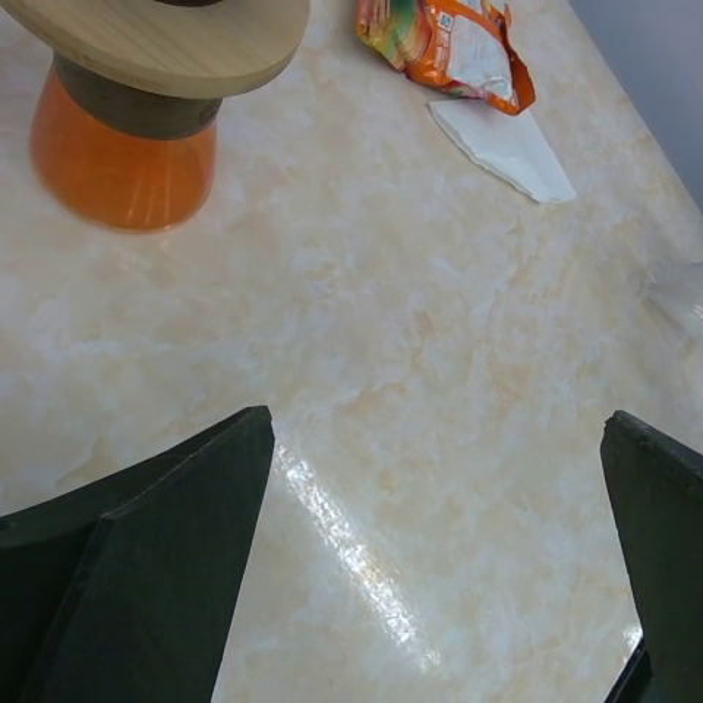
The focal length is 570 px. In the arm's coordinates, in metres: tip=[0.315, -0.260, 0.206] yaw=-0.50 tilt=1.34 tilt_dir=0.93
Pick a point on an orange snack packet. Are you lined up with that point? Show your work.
Orange snack packet: at (448, 44)
Going straight down, the gripper lands at: (252, 519)
Error right in the picture: about 0.095 m
Error up in the picture: about 0.372 m
Picture right, in the arm's axes = (cos(yaw), sin(yaw)) = (cos(-0.50), sin(-0.50)) = (0.878, -0.479)
Picture up, in the arm's axes = (-sin(yaw), cos(yaw)) = (0.479, 0.878)
Move = error right * picture right + error up * picture up = 0.095 * (0.878, -0.479) + 0.372 * (0.479, 0.878) = (0.262, 0.281) m
Goal = tip + move = (0.315, -0.260) + (0.262, 0.281) = (0.577, 0.021) m
Distance to move = sqrt(0.262^2 + 0.281^2) = 0.384 m
Lined up (within 0.02 m)? 0.384 >= 0.02, so no
